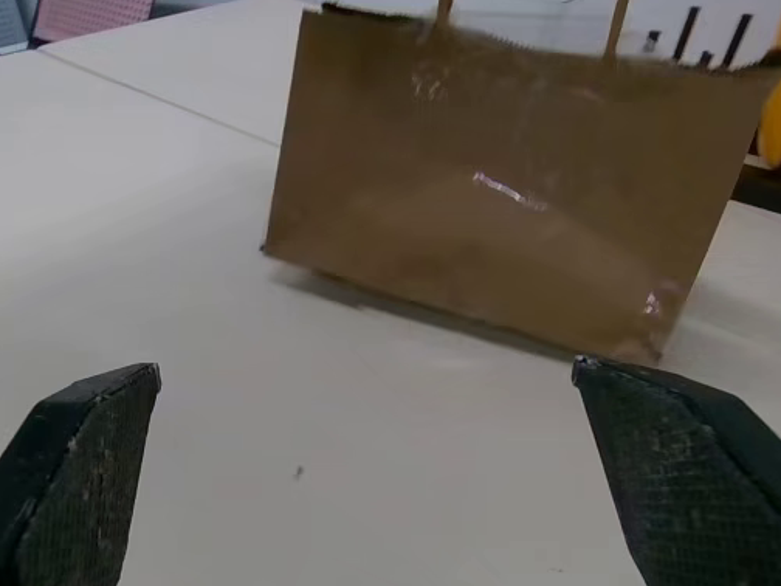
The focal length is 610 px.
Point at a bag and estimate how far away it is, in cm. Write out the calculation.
Location: (536, 193)
Endpoints: (297, 59), (730, 190)
Size in pixels = sqrt((730 - 297)^2 + (190 - 59)^2) = 452 px
True size: about 19.4 cm
Distance from the camera = focal length * true size / size in pixels = 610 * 19.4 / 452 = 26.2 cm
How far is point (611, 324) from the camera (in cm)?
26.5
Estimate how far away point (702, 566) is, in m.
0.070
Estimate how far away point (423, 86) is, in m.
0.282
